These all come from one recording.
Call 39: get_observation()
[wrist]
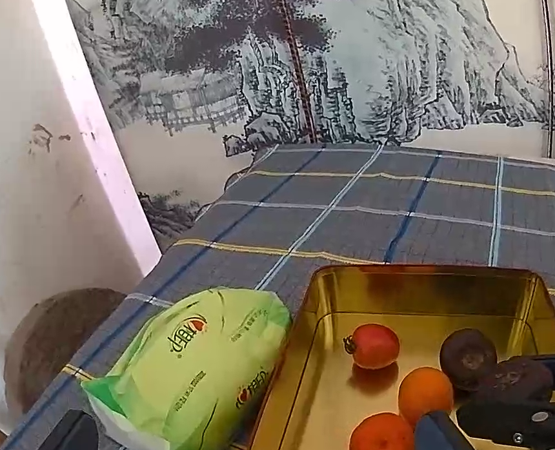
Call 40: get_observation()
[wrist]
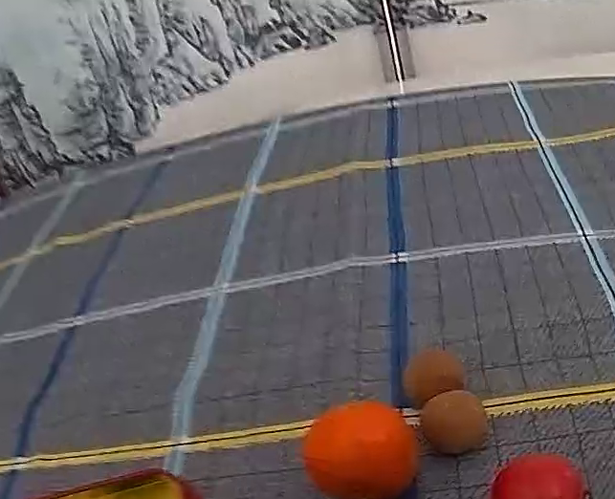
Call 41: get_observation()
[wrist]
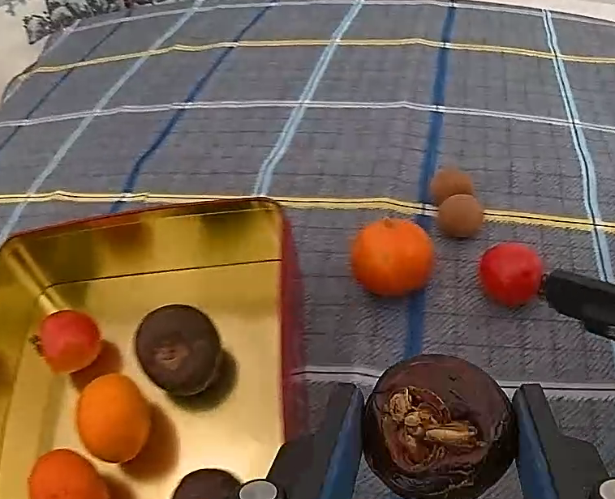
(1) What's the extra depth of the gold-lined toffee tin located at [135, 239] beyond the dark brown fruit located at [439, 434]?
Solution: 16.2 centimetres
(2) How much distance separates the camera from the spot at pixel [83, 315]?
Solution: 24.5 centimetres
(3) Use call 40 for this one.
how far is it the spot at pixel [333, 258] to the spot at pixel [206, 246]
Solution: 9.6 centimetres
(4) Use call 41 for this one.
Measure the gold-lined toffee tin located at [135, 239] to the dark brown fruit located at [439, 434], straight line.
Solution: 20.7 centimetres
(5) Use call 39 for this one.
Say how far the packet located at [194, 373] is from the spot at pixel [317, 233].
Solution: 26.0 centimetres
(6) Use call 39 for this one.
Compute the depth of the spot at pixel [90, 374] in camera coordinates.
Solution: 30.7 centimetres
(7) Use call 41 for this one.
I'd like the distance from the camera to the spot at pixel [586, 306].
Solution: 15.4 centimetres
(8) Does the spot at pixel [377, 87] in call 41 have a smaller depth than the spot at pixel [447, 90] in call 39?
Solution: yes
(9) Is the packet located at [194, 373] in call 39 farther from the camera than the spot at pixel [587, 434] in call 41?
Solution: yes
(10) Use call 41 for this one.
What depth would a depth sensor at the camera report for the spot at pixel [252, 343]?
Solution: 24.6 centimetres
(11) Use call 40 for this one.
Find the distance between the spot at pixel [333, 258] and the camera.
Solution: 33.6 centimetres
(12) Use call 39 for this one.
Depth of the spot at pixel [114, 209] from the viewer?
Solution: 104.9 centimetres
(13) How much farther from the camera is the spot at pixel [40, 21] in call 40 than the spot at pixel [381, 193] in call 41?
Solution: 27.1 centimetres
